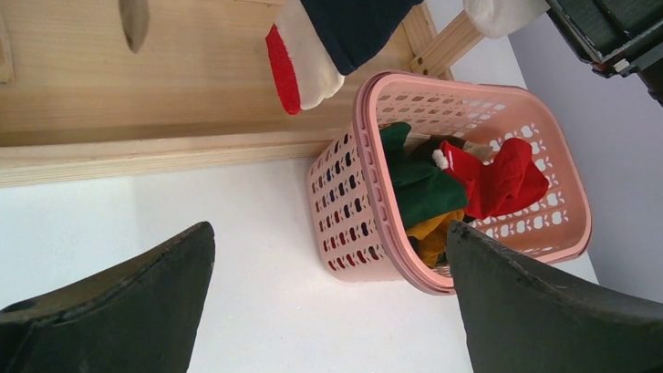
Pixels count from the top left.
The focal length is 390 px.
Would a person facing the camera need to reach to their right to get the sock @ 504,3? no
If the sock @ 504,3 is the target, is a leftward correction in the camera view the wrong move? yes
